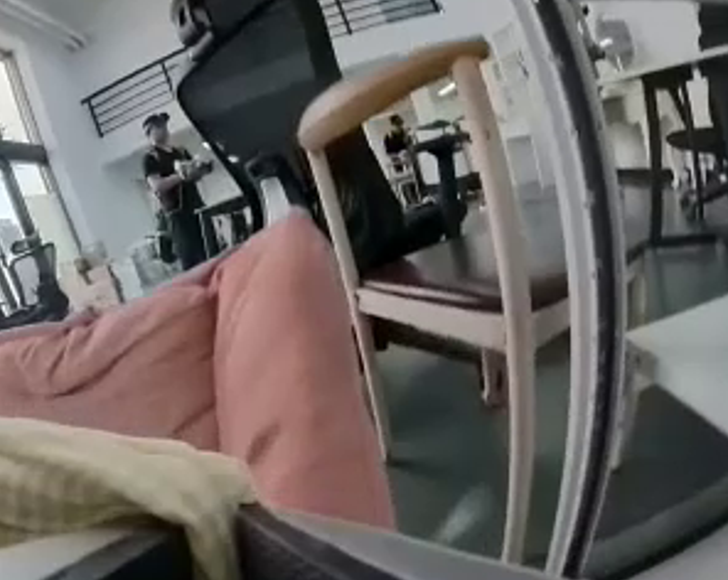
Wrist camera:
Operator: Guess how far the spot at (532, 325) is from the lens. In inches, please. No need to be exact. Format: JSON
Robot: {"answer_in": 17}
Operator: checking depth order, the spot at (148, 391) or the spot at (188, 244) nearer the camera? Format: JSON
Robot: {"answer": "spot at (148, 391)"}
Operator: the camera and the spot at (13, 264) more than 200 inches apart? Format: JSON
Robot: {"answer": false}
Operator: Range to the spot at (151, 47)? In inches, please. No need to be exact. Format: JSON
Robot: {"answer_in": 193}
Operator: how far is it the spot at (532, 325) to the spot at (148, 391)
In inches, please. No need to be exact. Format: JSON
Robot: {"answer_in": 16}
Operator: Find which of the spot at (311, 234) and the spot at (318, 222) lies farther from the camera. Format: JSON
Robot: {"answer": "spot at (318, 222)"}
